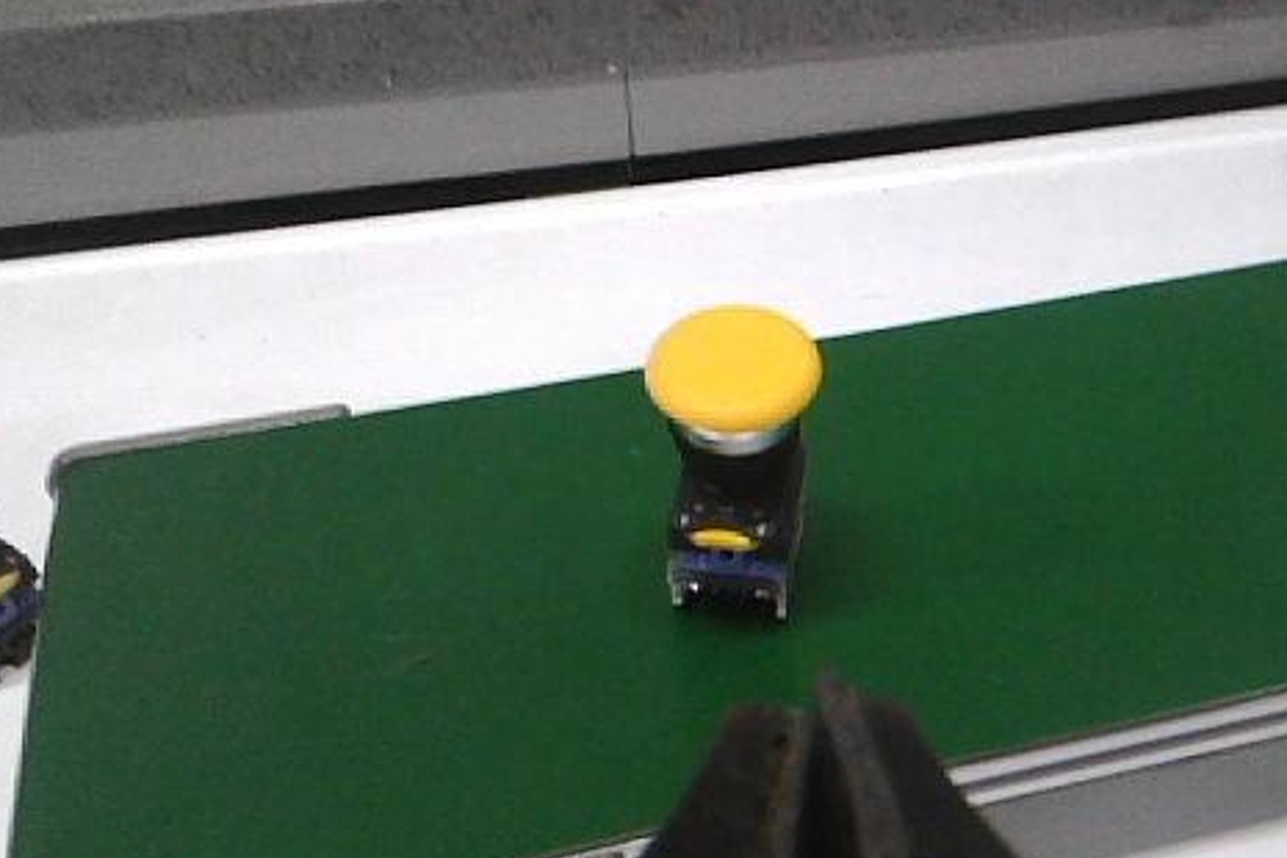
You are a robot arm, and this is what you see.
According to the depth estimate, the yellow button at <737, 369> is 11.3in from the camera.
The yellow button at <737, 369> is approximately 1.5in in width.
